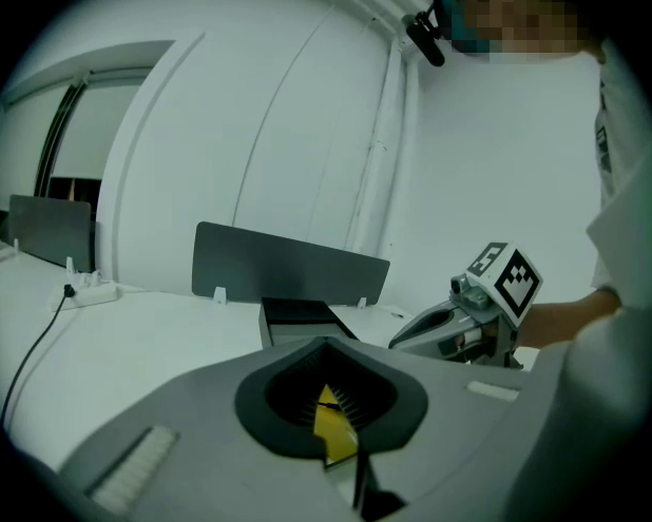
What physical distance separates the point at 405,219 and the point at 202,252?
107.1 cm

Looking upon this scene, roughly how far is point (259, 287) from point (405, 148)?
41.65 inches

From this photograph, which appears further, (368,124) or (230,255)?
(368,124)

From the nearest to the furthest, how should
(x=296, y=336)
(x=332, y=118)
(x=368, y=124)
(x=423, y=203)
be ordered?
1. (x=296, y=336)
2. (x=332, y=118)
3. (x=368, y=124)
4. (x=423, y=203)

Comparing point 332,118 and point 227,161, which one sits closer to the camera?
point 227,161

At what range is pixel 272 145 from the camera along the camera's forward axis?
52.2 cm

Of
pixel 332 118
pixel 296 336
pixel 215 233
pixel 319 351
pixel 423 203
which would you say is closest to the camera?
pixel 319 351

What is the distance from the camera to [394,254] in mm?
917

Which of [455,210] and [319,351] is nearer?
[319,351]

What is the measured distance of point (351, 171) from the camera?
70.4 cm

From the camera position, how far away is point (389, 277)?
3.091 feet

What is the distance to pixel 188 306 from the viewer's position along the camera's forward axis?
383 millimetres

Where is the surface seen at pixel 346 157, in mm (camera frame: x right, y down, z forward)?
(99, -493, 674)

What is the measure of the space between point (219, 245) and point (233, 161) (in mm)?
320

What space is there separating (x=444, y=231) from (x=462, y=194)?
234 millimetres

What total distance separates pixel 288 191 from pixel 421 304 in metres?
0.89

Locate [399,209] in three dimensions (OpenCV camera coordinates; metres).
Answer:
(0.398, -0.280, 0.795)

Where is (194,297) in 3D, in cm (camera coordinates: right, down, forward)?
(-43.8, 12.5, 43.6)

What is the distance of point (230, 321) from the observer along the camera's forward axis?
0.40 meters

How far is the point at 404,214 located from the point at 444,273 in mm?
434

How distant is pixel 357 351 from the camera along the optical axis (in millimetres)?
86

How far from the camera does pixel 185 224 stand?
1.467 ft

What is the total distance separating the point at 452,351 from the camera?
0.431ft
